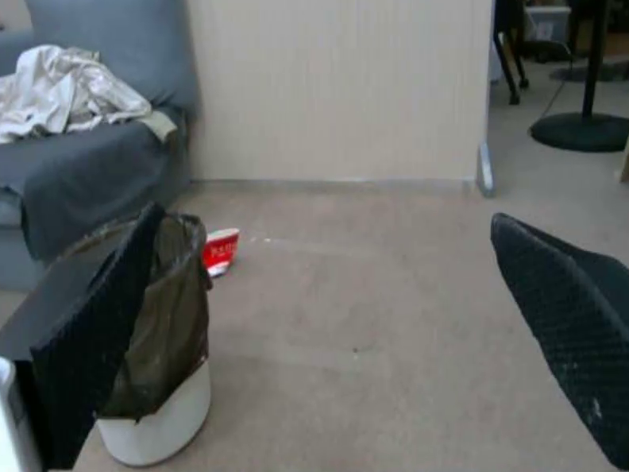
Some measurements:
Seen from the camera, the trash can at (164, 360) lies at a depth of 0.58 m.
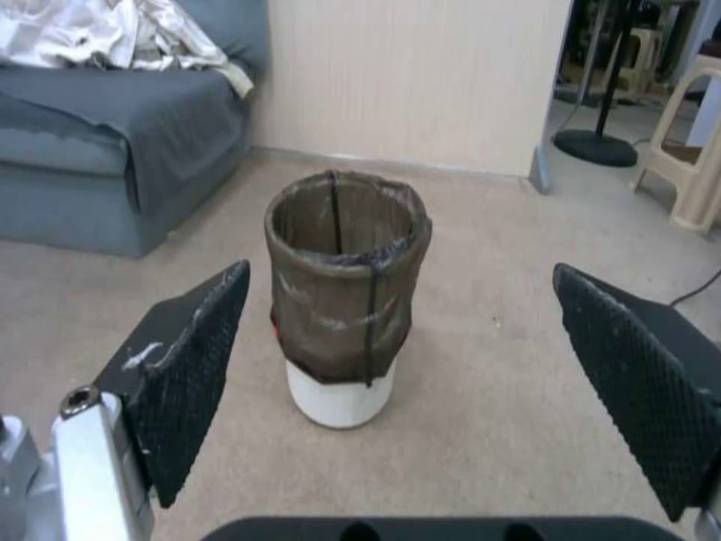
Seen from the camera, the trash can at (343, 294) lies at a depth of 0.48 m.
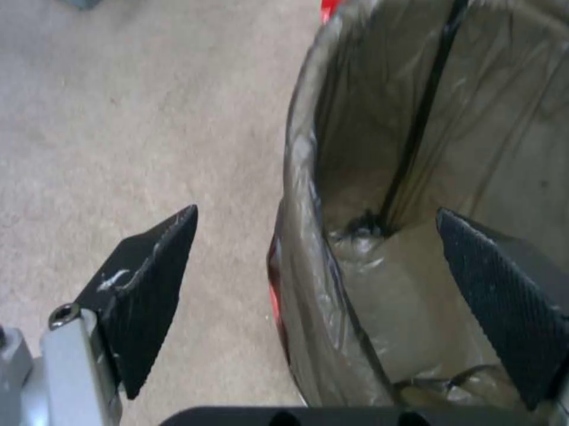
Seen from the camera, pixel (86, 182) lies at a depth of 0.35 m.
